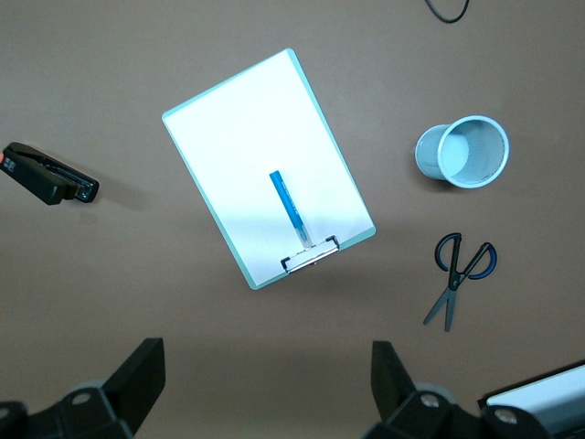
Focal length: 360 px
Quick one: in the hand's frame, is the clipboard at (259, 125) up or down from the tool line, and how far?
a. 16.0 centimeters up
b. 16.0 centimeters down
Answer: a
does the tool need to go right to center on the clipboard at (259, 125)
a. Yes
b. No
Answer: b
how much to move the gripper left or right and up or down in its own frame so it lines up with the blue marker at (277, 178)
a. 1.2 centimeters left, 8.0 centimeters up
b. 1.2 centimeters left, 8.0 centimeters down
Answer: a
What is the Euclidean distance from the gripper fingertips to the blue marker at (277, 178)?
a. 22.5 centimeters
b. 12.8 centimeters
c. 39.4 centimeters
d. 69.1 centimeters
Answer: c
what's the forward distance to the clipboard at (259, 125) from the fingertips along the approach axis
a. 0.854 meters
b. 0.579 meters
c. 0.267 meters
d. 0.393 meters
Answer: d
